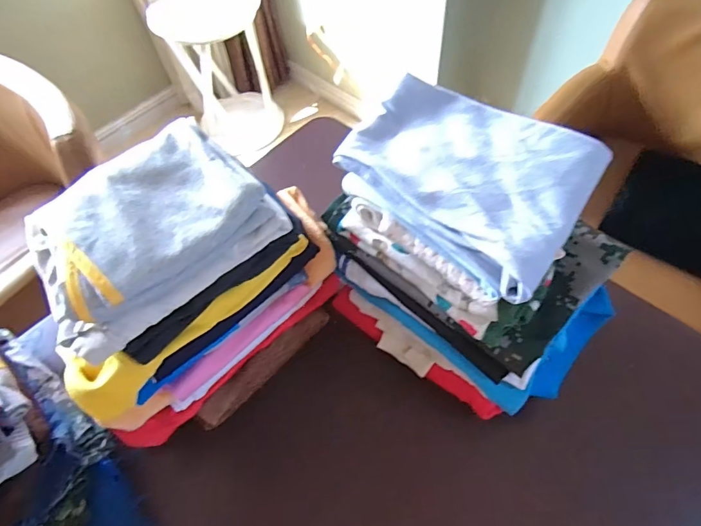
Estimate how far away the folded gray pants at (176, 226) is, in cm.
41.3
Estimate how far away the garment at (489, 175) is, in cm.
43.5
